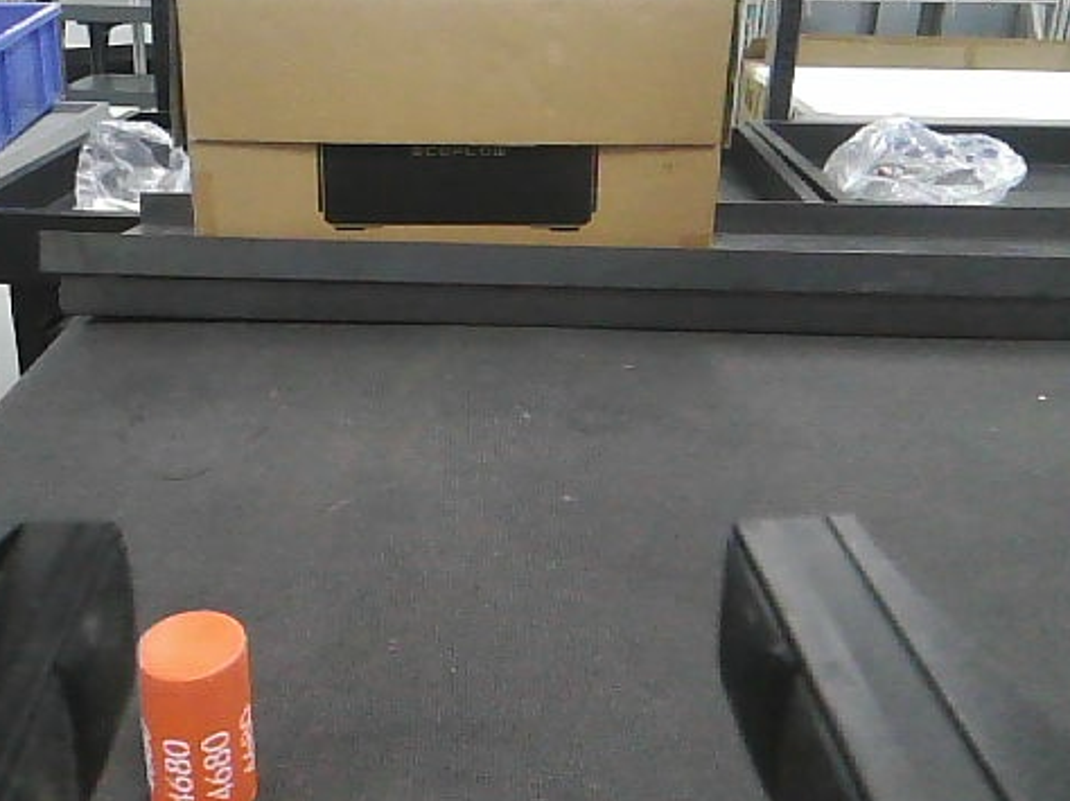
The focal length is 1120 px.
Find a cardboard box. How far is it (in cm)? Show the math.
Location: (346, 86)
Edge pixels: (183, 103), (724, 106)
Apparent span = √((724 − 183)² + (106 − 103)²) = 541 px
True span ≈ 45.3 cm
Distance = focal length × true span / apparent span = 1120 × 45.3 / 541 = 93.8 cm
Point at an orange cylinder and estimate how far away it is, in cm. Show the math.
Location: (193, 650)
Edge pixels: (142, 725), (250, 718)
Apparent span = √((250 − 142)² + (725 − 718)²) = 108 px
True span ≈ 4.3 cm
Distance = focal length × true span / apparent span = 1120 × 4.3 / 108 = 44.6 cm
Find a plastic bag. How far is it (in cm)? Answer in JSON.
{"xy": [899, 161], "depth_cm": 170.2}
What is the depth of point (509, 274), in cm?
97.3
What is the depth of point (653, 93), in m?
0.95
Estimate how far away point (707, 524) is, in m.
0.70
